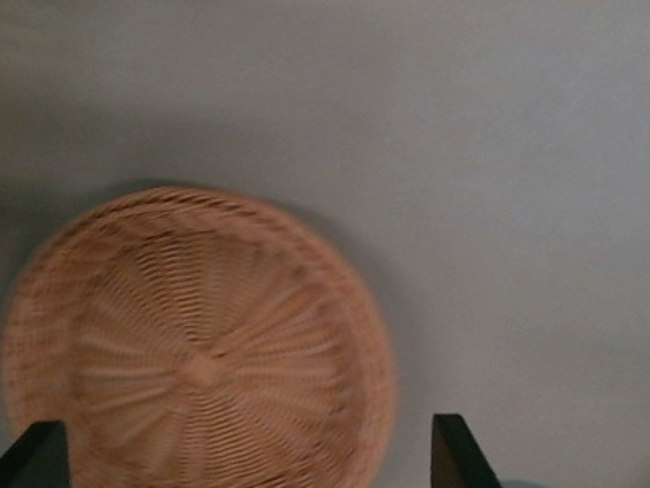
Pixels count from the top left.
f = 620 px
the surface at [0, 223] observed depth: 50.6 centimeters.
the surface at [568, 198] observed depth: 46.7 centimeters.
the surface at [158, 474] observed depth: 52.4 centimeters.
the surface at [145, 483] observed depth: 52.1 centimeters.
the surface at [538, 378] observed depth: 49.7 centimeters.
